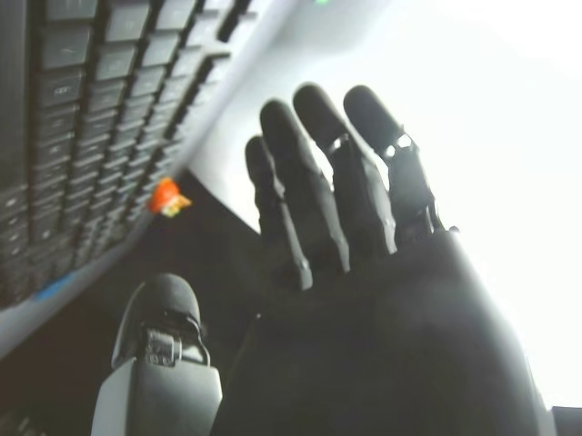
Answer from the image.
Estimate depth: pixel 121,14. About 10 centimeters from the camera.
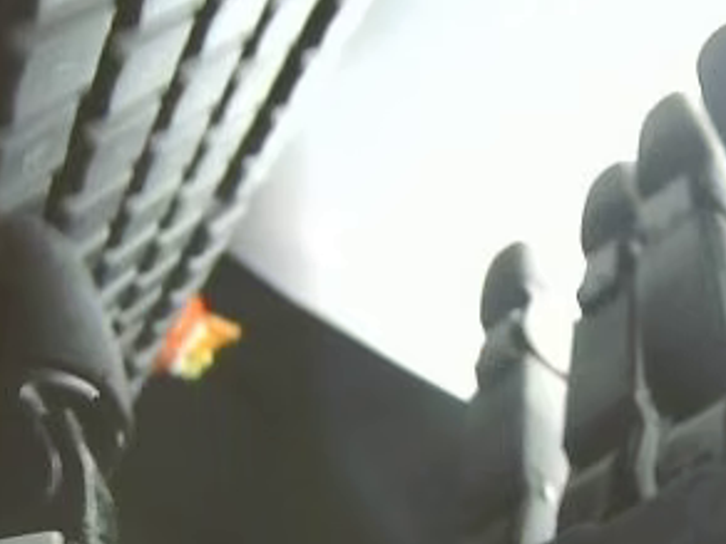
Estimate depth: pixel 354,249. About 60 centimeters from the camera.
